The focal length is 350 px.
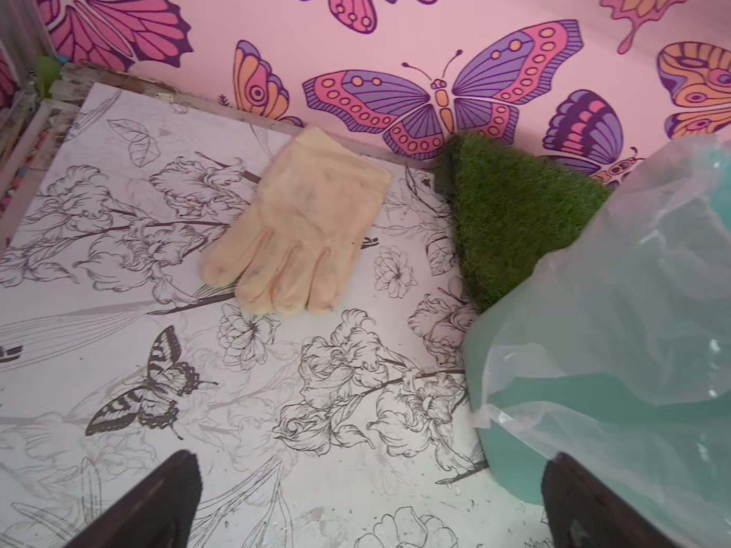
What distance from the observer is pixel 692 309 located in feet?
0.468

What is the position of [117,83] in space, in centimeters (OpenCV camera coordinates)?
(-29.4, -21.2, 42.5)

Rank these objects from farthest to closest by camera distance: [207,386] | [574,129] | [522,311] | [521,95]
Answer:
1. [574,129]
2. [521,95]
3. [207,386]
4. [522,311]

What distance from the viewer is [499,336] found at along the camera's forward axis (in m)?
0.279

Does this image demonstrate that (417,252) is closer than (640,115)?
Yes

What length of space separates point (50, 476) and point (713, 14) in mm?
745

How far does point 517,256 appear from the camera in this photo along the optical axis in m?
0.459

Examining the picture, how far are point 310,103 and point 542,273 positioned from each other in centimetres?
36.5

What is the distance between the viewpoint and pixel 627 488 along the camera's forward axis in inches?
7.45

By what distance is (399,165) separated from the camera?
0.503 metres

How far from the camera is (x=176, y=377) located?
30.4 cm

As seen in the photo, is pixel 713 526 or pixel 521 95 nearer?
pixel 713 526

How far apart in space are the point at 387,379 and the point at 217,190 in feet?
0.870

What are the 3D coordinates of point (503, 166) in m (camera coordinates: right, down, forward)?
(0.196, -0.142, 0.492)

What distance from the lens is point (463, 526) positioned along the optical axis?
32.3 cm

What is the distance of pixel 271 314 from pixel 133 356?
0.383 ft

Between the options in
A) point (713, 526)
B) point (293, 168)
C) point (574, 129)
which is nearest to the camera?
point (713, 526)

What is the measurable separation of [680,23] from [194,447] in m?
0.643

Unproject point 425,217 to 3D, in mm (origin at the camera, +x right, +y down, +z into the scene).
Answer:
(80, -72, 475)

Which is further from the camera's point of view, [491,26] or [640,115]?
[640,115]

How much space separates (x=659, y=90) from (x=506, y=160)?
0.684 ft

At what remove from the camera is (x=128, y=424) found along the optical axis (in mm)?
279

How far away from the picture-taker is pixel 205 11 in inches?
15.05
